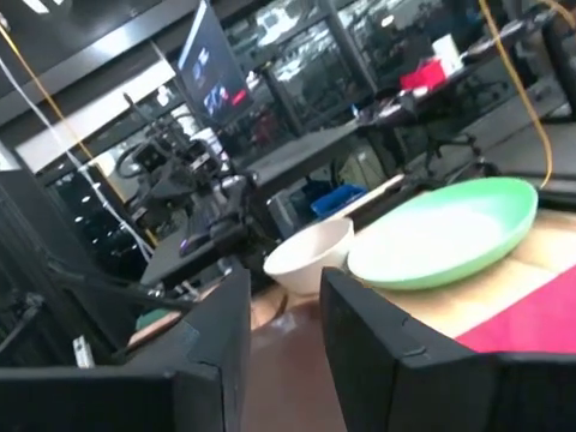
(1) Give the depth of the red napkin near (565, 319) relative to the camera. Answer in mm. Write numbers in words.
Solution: Three hundred twenty-two millimetres.
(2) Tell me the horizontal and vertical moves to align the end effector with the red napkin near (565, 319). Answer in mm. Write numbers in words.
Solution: Two hundred fifty-six millimetres right and one hundred thirty-eight millimetres down.
